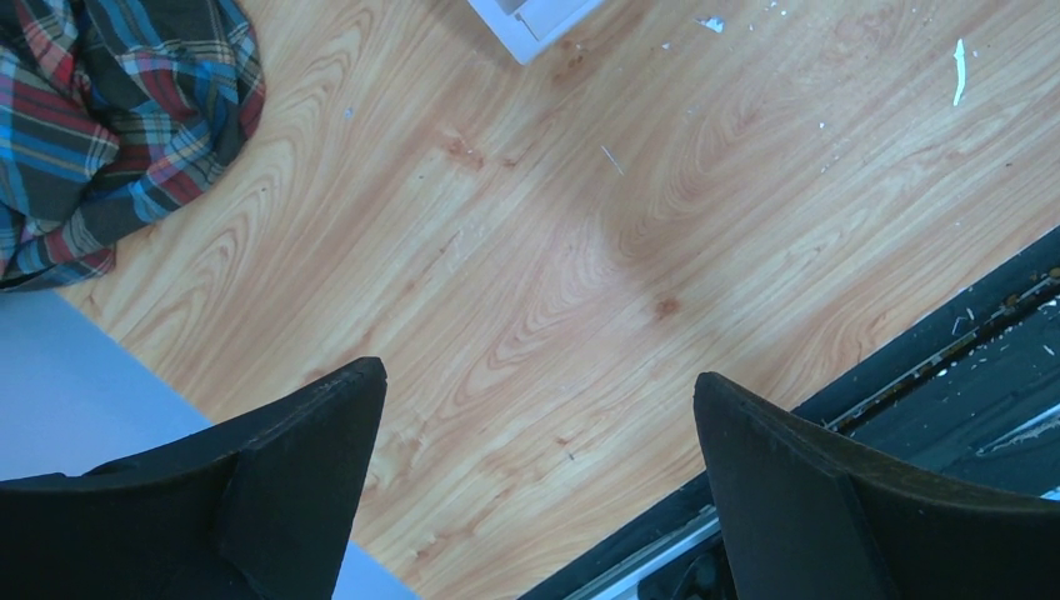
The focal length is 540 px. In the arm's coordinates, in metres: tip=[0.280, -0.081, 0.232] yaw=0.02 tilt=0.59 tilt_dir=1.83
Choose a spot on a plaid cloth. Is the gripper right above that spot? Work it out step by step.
Plaid cloth: at (113, 113)
Going straight down, the gripper lands at: (594, 237)
Gap right in the picture ≈ -0.330 m
Gap up in the picture ≈ 0.074 m
Picture right, in the arm's axes = (cos(yaw), sin(yaw)) = (cos(0.02), sin(0.02)) = (1.000, 0.020)
Picture up, in the arm's axes = (-sin(yaw), cos(yaw)) = (-0.020, 1.000)
Move = gap right × picture right + gap up × picture up = -0.330 × (1.000, 0.020) + 0.074 × (-0.020, 1.000) = (-0.331, 0.067) m
New position = tip + move = (0.280, -0.081) + (-0.331, 0.067) = (-0.051, -0.014) m
Distance to move = √((-0.331)² + 0.067²) = 0.338 m
Lined up (within 0.02 m)? 0.338 ≥ 0.02, so no
